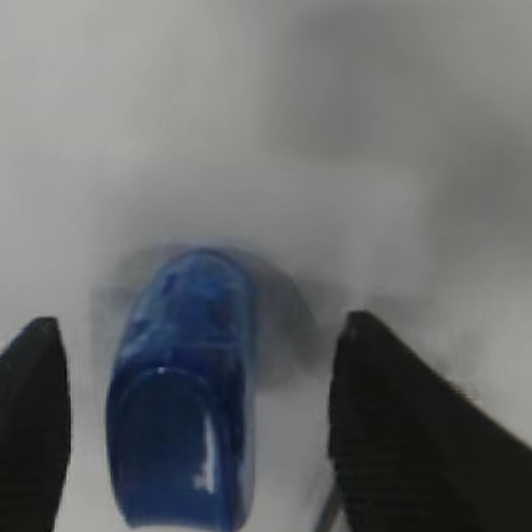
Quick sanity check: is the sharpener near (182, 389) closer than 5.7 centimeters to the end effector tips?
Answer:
Yes.
